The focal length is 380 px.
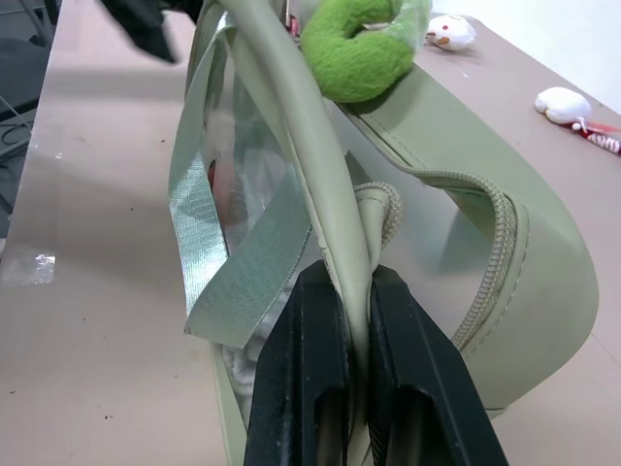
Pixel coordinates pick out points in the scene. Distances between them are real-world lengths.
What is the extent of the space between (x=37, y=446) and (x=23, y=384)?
0.032 metres

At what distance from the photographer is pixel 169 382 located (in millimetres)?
200

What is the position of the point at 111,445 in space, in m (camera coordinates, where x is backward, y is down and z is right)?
(-0.176, 0.097, -0.089)

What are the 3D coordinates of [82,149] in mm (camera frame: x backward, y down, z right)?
(-314, -69, -182)

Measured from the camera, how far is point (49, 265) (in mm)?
235

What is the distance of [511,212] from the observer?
0.281ft

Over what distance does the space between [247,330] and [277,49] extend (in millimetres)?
89

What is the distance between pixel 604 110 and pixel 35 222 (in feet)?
2.394

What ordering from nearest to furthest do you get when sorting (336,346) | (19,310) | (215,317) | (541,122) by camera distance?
(336,346) < (215,317) < (19,310) < (541,122)

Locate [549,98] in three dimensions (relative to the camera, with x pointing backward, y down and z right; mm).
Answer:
(-521, -186, 336)

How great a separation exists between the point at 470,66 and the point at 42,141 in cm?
59.2

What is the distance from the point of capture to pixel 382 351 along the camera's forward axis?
6.2cm

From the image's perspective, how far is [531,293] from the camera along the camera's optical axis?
85mm

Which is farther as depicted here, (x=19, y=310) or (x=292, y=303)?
(x=19, y=310)

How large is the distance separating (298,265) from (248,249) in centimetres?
2.2

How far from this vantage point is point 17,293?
0.219 meters

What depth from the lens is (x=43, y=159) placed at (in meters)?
0.297

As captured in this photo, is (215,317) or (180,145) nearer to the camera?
(215,317)

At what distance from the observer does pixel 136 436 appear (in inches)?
7.08

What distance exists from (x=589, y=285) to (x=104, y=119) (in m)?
0.374

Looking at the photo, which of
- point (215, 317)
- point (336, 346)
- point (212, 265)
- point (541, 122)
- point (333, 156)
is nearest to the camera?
point (336, 346)

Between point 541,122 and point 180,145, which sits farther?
point 541,122

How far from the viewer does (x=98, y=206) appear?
0.275 metres
